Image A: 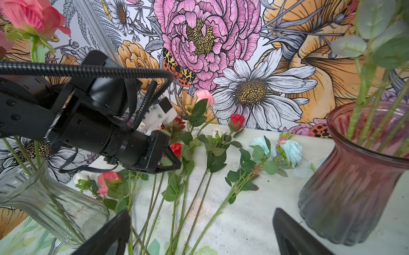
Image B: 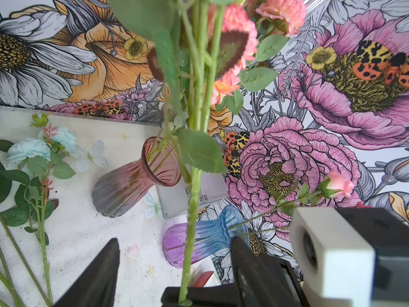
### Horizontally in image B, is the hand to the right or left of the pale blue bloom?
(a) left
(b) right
(b) right

